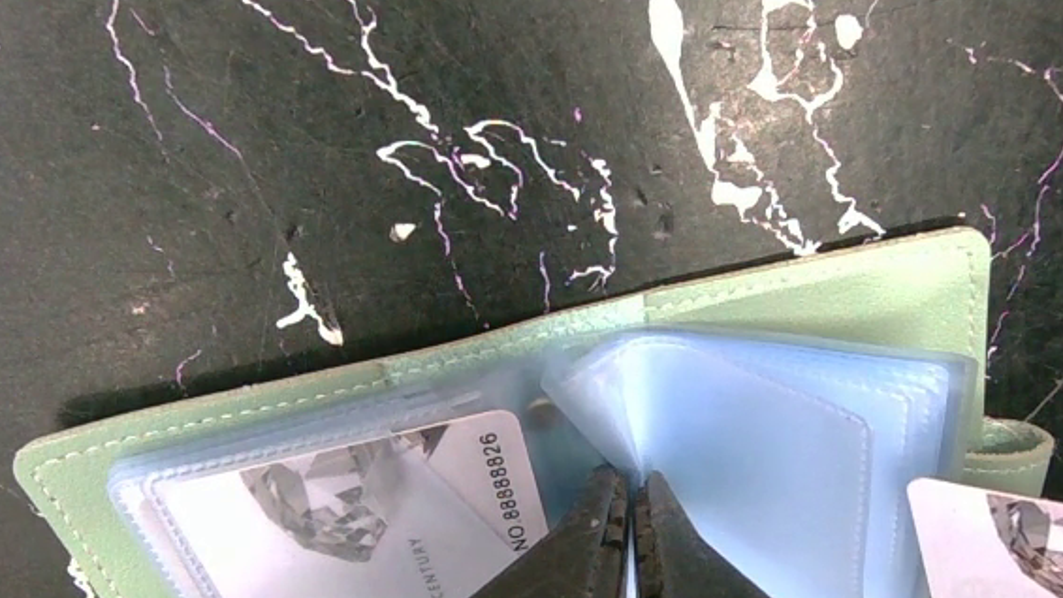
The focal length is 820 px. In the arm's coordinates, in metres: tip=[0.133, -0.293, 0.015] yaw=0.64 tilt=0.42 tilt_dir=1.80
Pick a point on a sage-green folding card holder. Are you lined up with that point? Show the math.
Sage-green folding card holder: pixel (892, 292)
Going straight down, the gripper lands at: (626, 478)
Gap right in the picture: about 0.044 m
Gap up in the picture: about 0.036 m
Picture right, in the arm's axes = (cos(yaw), sin(yaw)) = (cos(0.64), sin(0.64)) = (0.802, 0.597)
Picture up, in the arm's axes = (-sin(yaw), cos(yaw)) = (-0.597, 0.802)
Move = gap right * picture right + gap up * picture up = 0.044 * (0.802, 0.597) + 0.036 * (-0.597, 0.802) = (0.014, 0.055) m
Target = tip + move = (0.133, -0.293) + (0.014, 0.055) = (0.147, -0.238) m
Length of the move = sqrt(0.014^2 + 0.055^2) = 0.057 m
Lined up (within 0.02 m)? 0.057 >= 0.02, so no
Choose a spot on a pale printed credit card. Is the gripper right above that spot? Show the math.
Pale printed credit card: pixel (1035, 565)
Going straight down, the gripper lands at: (626, 478)
Gap right in the picture: about 0.050 m
Gap up in the picture: about 0.012 m, after correcting for the viewing angle (in raw pixels, the point is below the landing spot)
Picture right, in the arm's axes = (cos(yaw), sin(yaw)) = (cos(0.64), sin(0.64)) = (0.802, 0.597)
Picture up, in the arm's axes = (-sin(yaw), cos(yaw)) = (-0.597, 0.802)
Move = gap right * picture right + gap up * picture up = 0.050 * (0.802, 0.597) + 0.012 * (-0.597, 0.802) = (0.033, 0.039) m
Target = tip + move = (0.133, -0.293) + (0.033, 0.039) = (0.166, -0.254) m
Length of the move = sqrt(0.033^2 + 0.039^2) = 0.051 m
Lined up (within 0.02 m)? 0.051 >= 0.02, so no
